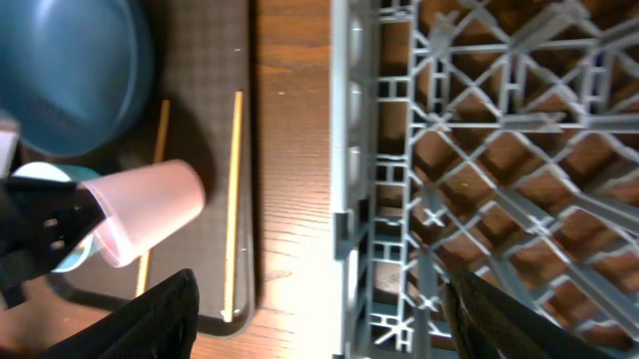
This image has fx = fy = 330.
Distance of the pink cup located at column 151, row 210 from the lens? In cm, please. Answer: ~26.0 cm
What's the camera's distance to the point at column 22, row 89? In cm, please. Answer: ~34.8 cm
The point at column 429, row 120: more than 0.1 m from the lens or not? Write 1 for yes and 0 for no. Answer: 1
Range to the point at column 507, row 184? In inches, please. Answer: ~9.8 in
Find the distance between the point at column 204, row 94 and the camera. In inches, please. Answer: ~12.4 in
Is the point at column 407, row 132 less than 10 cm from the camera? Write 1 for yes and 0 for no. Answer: 0
